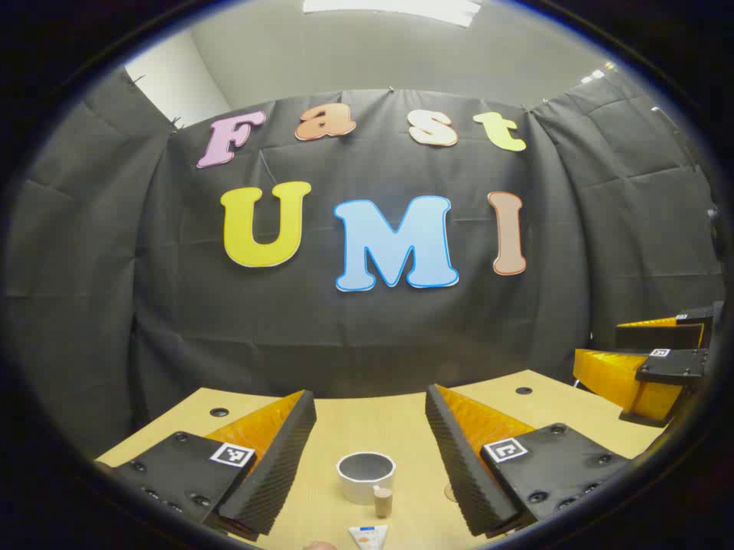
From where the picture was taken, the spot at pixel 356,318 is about 74.7 cm away.
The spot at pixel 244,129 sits 76.0 cm from the camera.
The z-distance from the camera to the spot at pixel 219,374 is 70.3 cm.
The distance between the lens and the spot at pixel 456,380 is 73.5 cm.
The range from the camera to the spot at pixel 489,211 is 77.4 cm.
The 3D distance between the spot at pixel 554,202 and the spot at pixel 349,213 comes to 78.0 cm.
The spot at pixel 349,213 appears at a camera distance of 77.1 cm.
